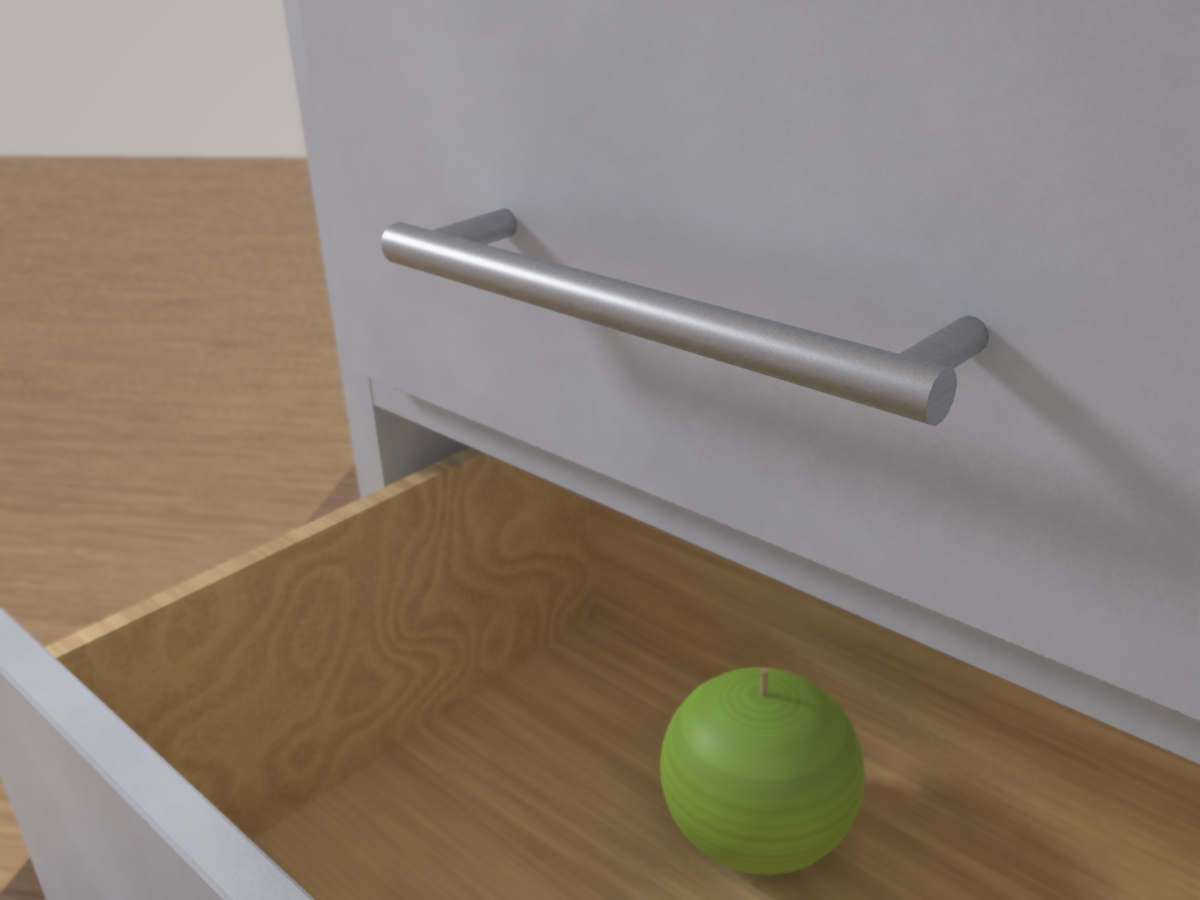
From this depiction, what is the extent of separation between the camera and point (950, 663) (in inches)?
15.57

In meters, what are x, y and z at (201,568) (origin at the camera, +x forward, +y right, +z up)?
(2.187, -0.761, -0.226)

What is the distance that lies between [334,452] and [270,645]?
2.26 metres

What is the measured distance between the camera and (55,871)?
34.1 cm

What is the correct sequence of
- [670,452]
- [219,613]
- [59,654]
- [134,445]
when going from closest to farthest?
[670,452] < [59,654] < [219,613] < [134,445]

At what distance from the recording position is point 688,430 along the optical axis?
0.970 feet

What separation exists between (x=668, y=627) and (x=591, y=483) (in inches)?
6.42

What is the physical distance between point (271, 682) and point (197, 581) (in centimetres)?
5.1

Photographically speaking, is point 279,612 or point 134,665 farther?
point 279,612

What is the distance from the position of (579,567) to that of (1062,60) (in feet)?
1.14

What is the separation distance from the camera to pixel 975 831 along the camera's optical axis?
40.6cm

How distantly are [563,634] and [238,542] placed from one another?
1.89 meters

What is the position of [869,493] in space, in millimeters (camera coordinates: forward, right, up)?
(262, 62, -10)

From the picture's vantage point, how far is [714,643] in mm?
479

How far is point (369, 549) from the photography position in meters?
0.42

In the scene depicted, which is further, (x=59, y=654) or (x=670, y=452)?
(x=59, y=654)

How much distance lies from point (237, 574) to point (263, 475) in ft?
7.30

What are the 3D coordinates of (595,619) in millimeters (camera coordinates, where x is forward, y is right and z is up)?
(529, -2, -78)

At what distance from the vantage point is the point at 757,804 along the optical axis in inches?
14.17

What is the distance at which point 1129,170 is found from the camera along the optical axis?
0.648ft

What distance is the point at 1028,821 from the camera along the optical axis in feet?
1.30

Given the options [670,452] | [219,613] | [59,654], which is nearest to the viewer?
[670,452]
